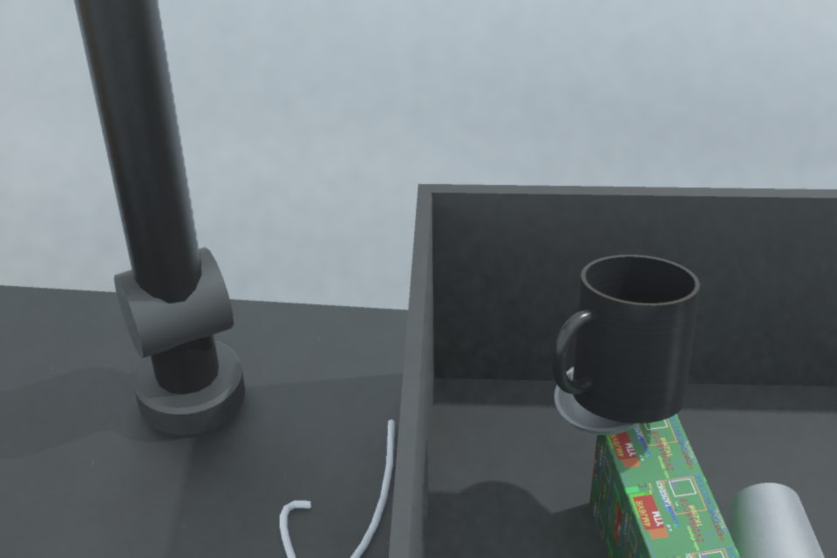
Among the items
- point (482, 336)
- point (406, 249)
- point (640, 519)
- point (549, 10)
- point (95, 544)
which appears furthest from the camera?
point (406, 249)

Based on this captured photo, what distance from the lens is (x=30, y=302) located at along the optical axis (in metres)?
1.269

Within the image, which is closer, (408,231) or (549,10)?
(549,10)

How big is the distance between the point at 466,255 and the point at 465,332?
0.299 feet

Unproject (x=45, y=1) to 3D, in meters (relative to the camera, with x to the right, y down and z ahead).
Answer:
(-0.411, -0.307, 1.380)

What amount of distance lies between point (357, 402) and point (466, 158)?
0.410 meters

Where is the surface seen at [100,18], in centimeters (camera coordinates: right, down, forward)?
(-22.1, -18.1, 86.9)

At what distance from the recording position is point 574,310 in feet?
3.639

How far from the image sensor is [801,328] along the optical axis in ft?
3.642

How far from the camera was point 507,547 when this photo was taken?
1.024 metres

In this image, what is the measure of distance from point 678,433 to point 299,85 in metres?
0.649

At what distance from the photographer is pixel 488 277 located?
1.089 metres

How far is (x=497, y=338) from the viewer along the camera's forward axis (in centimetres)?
113.6

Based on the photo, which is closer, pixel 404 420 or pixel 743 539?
pixel 404 420

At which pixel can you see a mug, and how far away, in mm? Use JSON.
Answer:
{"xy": [630, 338], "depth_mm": 894}

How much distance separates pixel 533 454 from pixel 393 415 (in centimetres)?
13.4

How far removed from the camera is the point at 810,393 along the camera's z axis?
1.149 meters

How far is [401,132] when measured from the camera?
4.730ft
